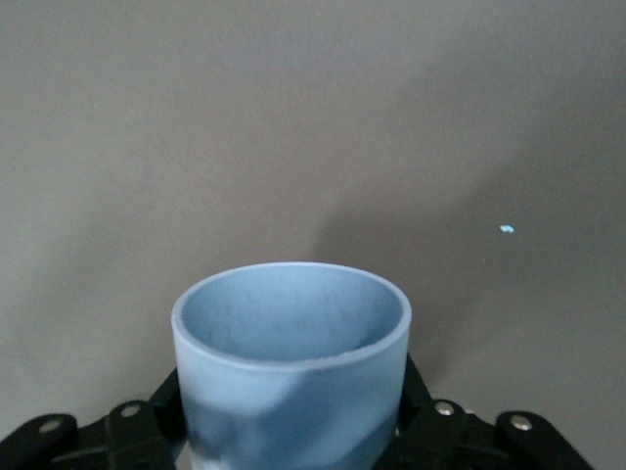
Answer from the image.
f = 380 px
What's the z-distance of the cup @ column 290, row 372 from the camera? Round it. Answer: about 9 centimetres
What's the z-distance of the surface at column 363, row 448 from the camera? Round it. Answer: about 10 centimetres
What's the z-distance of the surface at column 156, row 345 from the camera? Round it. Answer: about 23 centimetres
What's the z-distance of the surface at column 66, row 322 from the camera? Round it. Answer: about 23 centimetres
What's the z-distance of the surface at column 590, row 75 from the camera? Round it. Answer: about 18 centimetres
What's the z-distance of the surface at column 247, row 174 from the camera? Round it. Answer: about 20 centimetres
